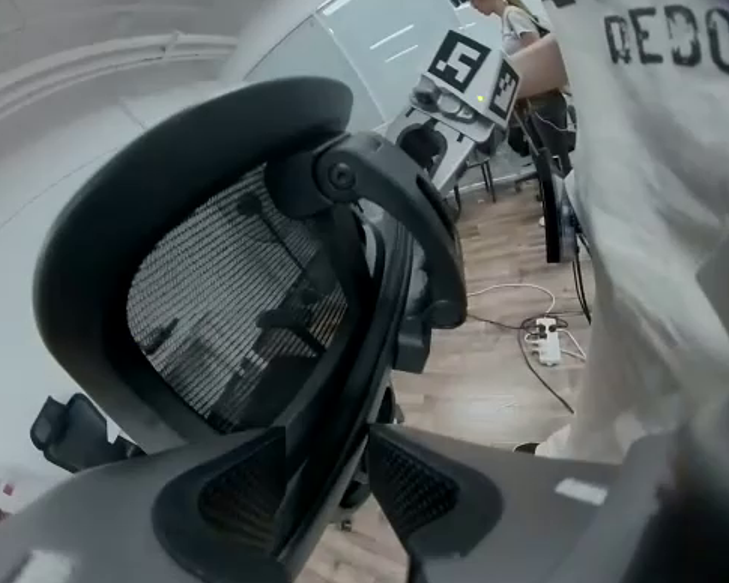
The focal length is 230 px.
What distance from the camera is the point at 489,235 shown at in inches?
66.12

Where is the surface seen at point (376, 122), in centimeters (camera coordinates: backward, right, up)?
(-215.3, 17.5, 179.3)

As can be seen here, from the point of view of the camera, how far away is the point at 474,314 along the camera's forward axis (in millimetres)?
1220

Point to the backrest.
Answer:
[229,298]

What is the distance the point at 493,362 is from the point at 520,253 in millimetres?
841

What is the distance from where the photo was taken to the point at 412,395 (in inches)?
40.42

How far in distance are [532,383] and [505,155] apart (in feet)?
7.662

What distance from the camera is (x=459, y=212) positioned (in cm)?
213.6

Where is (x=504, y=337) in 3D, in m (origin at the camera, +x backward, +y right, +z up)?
(-1.038, 0.696, -0.211)

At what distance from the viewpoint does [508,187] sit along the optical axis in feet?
6.842

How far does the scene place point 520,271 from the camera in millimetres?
1287

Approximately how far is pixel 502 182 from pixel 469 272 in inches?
58.33

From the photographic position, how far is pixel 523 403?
30.64 inches

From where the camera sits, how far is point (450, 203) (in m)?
2.133

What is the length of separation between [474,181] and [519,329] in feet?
6.554
